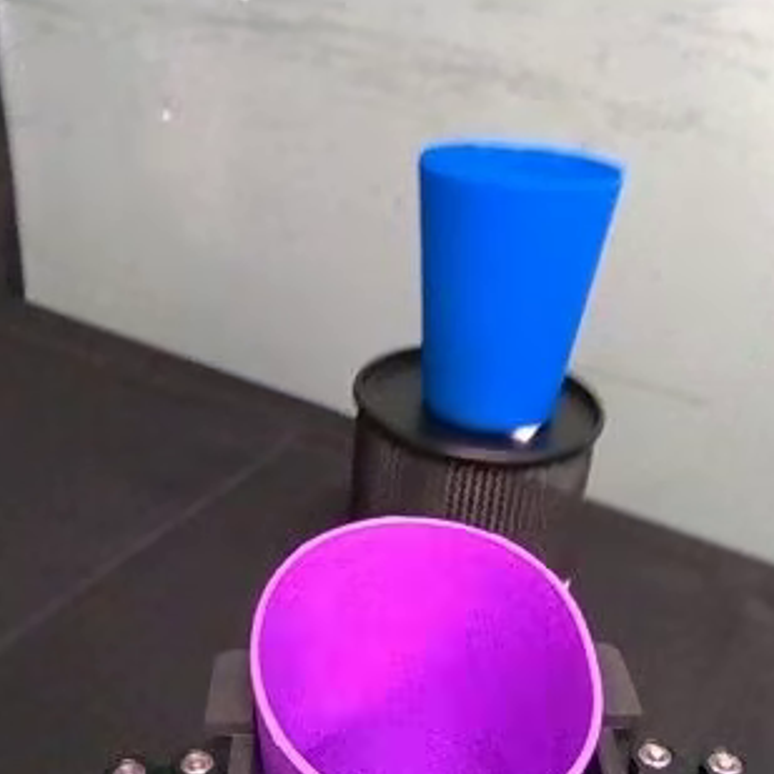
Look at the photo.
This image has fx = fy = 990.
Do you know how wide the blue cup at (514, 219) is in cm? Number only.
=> 4.9
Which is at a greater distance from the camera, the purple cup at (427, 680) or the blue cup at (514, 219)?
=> blue cup
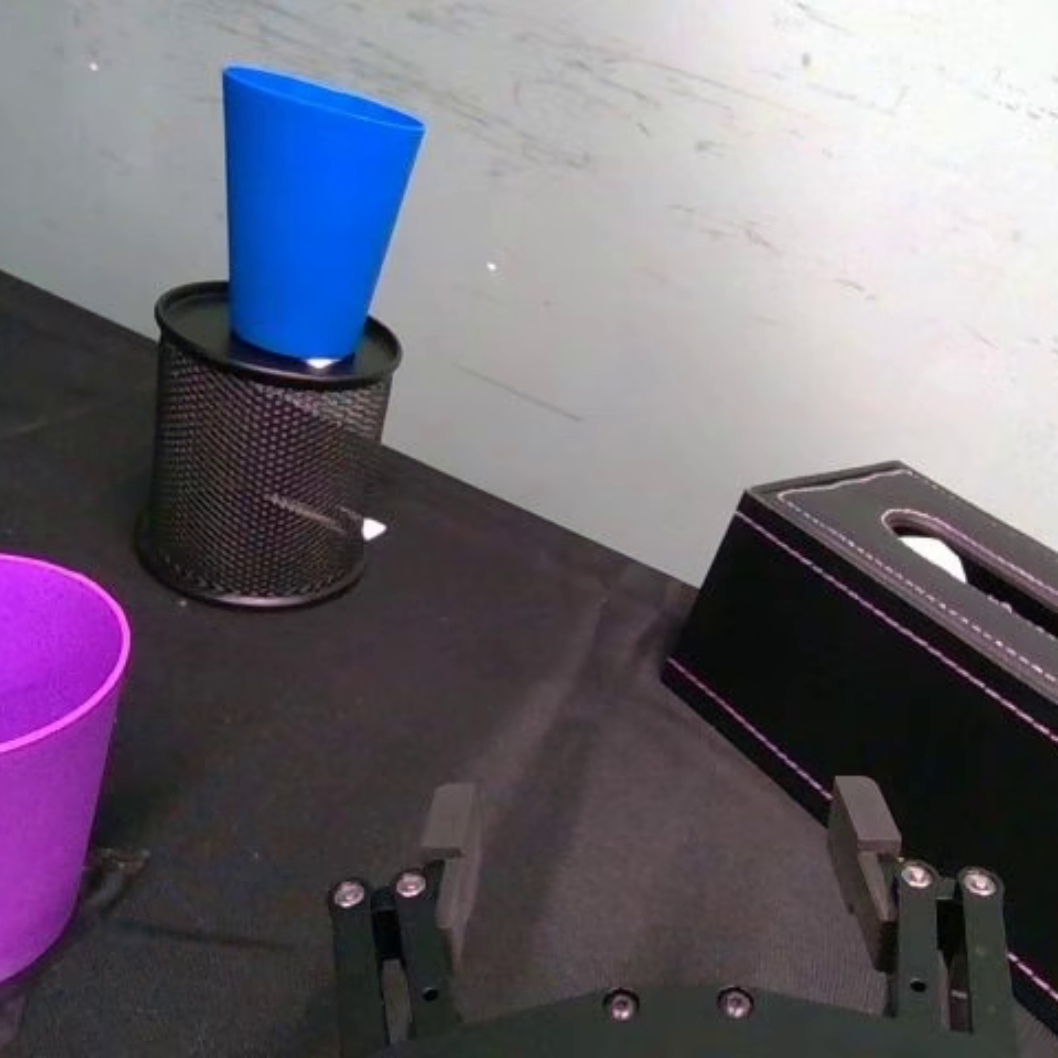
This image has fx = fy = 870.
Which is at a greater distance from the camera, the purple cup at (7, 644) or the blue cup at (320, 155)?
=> blue cup
